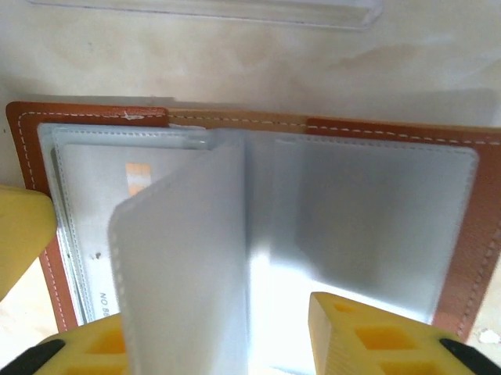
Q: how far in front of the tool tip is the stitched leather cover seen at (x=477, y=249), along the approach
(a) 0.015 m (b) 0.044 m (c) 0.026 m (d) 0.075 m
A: a
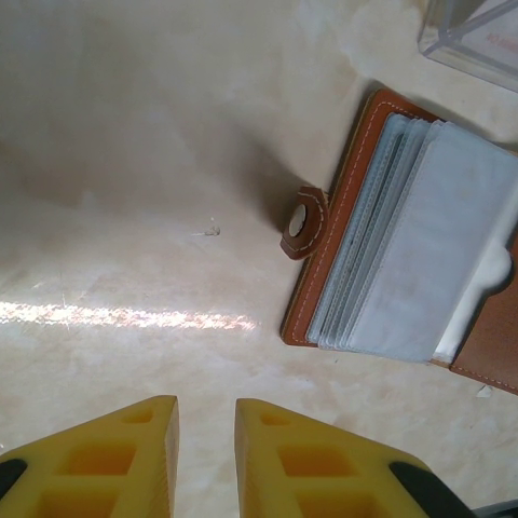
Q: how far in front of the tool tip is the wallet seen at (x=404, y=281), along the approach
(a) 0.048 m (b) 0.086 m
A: b
